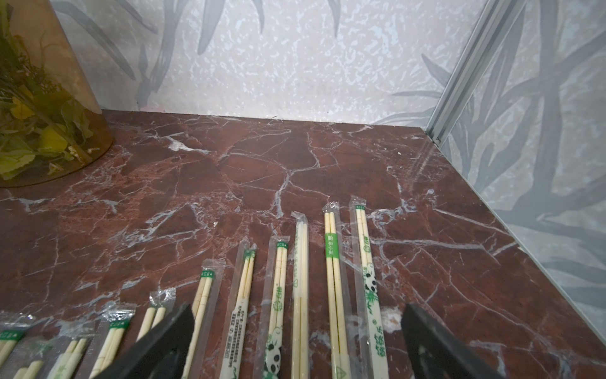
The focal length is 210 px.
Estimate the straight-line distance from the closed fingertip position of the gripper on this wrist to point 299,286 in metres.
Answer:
0.094

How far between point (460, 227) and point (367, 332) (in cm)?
17.5

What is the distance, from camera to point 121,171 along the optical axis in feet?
0.917

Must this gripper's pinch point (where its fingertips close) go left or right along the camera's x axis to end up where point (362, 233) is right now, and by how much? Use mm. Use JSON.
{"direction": "right", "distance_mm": 72}

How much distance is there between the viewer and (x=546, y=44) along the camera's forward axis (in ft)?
0.938

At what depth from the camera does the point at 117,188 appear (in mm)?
258

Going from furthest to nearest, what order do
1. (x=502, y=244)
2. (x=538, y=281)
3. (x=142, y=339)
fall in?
(x=502, y=244)
(x=538, y=281)
(x=142, y=339)

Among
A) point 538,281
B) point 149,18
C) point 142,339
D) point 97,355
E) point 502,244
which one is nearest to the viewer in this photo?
point 142,339

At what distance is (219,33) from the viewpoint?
35.8 cm

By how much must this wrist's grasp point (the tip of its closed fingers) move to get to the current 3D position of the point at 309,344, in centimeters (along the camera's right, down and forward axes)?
(0.9, 5.8, 6.6)

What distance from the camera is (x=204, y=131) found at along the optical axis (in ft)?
1.184

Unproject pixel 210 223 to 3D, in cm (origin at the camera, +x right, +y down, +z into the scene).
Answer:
(-9.3, 3.4, 23.2)

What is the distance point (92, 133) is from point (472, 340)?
468 mm

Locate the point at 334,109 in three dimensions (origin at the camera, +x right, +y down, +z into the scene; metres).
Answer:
(0.079, -0.155, 0.438)

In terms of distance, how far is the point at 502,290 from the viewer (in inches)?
7.94

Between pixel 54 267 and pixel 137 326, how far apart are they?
0.102 m

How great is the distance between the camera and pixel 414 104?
0.435 meters

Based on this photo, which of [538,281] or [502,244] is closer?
[538,281]

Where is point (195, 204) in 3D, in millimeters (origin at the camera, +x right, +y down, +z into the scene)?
(-118, 16, 249)

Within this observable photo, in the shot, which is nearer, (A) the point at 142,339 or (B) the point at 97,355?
(A) the point at 142,339

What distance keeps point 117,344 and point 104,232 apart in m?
0.113

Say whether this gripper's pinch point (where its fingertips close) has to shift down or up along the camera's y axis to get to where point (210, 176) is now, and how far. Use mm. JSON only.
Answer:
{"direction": "up", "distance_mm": 69}

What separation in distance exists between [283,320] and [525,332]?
0.202 m

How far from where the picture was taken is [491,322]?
18.1 centimetres

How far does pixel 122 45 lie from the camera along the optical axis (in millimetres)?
364

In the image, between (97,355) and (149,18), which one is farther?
(149,18)

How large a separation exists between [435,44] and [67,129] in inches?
22.19
